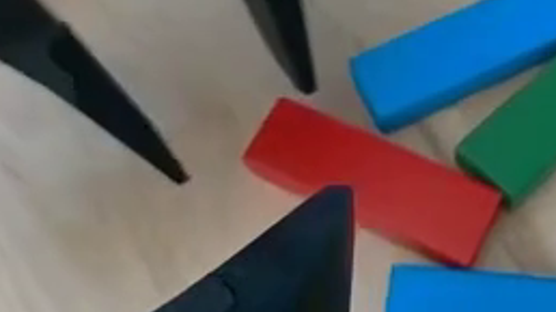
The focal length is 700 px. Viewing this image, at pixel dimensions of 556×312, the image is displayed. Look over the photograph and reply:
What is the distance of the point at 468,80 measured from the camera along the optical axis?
21.6cm

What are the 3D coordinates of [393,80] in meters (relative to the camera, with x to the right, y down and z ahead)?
(0.037, -0.024, 0.219)

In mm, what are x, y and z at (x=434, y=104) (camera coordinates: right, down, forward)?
(50, -16, 218)

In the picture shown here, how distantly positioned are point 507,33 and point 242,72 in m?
0.091

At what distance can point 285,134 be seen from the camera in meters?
0.219

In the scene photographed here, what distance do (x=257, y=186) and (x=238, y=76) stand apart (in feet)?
0.135

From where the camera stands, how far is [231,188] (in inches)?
9.00

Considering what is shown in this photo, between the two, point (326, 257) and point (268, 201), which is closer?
point (326, 257)

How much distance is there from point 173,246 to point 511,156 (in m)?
0.107

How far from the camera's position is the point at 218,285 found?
2.98 inches

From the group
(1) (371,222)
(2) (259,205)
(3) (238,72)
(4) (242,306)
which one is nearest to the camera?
(4) (242,306)

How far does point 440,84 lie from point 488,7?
0.110 ft

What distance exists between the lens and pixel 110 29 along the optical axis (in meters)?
0.262

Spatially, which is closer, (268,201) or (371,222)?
(371,222)

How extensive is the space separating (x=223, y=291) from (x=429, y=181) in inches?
5.42

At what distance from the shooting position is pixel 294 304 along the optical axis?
0.232 feet

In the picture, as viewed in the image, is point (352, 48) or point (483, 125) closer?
point (483, 125)

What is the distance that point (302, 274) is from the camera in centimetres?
7.7

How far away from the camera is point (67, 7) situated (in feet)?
0.881

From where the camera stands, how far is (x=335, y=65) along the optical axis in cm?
23.9

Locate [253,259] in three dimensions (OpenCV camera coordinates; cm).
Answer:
(-0.2, 1.2, 8.2)

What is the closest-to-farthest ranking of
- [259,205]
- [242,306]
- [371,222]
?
[242,306] < [371,222] < [259,205]

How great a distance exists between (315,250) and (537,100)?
0.147m
